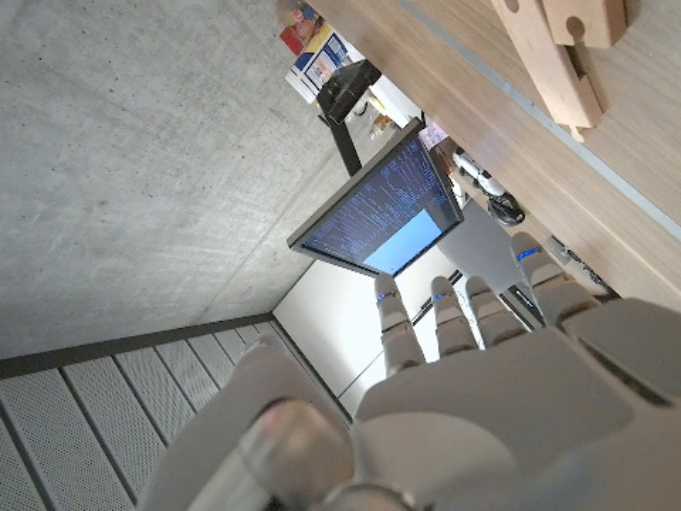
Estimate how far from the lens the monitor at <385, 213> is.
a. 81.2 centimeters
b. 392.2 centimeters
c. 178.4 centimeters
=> a
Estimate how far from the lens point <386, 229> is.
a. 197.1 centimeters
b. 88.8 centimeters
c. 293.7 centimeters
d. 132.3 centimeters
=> b
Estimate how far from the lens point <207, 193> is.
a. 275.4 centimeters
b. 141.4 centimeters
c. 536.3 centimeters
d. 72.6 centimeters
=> b
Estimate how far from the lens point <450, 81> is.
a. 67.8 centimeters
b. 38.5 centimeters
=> b
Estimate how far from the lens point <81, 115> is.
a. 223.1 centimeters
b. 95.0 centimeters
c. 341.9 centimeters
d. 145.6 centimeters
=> b
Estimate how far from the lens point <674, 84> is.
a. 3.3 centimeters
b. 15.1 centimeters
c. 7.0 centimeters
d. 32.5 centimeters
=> b
